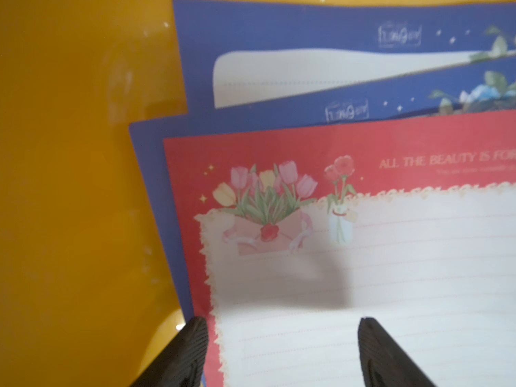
How far is the sheet seen at (428, 224) from the end of the gripper fingers?
Answer: From the fingertips, the distance to the sheet seen at (428, 224) comes to 7.4 cm.
